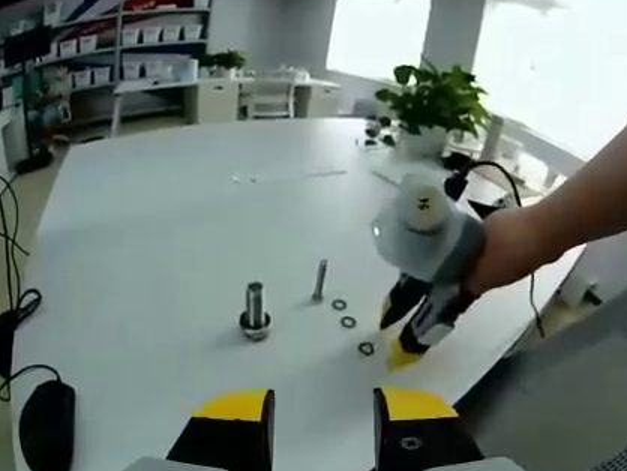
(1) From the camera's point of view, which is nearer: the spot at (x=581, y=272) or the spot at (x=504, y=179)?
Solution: The spot at (x=504, y=179).
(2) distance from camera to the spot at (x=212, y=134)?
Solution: 99 centimeters.
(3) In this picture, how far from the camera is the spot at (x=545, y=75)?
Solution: 192 centimeters.
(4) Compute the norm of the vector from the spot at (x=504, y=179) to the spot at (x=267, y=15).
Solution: 548 centimeters.
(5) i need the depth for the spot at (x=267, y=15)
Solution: 471 centimeters.
